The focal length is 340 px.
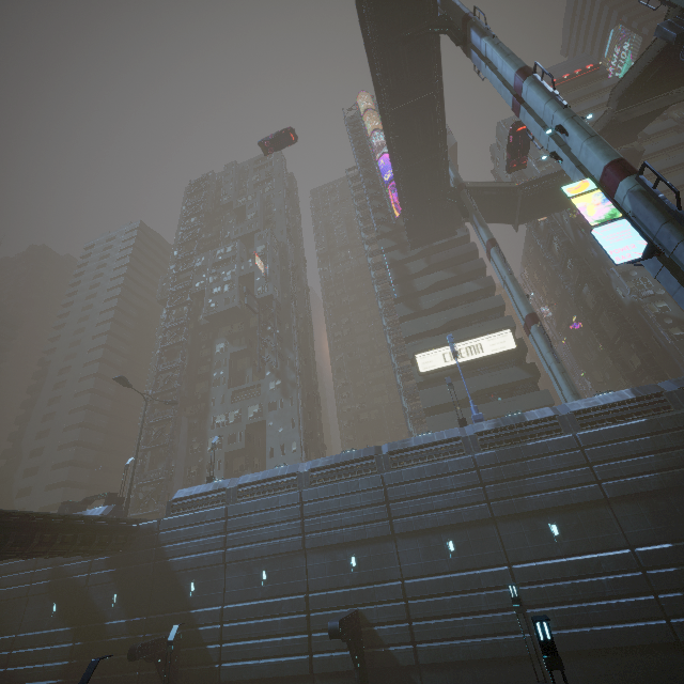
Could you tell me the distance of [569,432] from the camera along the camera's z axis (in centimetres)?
2105

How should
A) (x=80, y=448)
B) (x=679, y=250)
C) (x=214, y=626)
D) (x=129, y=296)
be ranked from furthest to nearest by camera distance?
(x=129, y=296) → (x=80, y=448) → (x=214, y=626) → (x=679, y=250)

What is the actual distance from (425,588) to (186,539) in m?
17.2

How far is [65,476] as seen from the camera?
50719mm

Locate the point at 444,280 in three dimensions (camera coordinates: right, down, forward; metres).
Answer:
(12.85, -7.74, 43.06)

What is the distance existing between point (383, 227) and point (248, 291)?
2193cm

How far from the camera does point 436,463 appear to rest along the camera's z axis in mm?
22219

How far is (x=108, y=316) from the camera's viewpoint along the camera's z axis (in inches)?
2633

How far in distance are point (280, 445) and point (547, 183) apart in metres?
42.5

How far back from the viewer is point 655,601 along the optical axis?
1625cm

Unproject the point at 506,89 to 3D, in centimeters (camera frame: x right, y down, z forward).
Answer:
(964, -1485, 2009)

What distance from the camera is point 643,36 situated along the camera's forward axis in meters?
57.4

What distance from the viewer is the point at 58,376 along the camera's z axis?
6284 cm

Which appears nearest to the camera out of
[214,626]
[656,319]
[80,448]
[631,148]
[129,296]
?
[214,626]

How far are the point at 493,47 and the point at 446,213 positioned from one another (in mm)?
21849

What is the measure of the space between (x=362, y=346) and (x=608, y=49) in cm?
7427

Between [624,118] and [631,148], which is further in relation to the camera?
[631,148]

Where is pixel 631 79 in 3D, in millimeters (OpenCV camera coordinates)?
(22440, -20366, 26547)

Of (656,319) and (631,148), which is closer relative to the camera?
(656,319)

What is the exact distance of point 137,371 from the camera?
68.3 metres

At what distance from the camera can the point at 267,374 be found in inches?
1882

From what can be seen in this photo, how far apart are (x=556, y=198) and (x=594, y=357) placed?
20.6 meters

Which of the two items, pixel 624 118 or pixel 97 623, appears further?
pixel 624 118
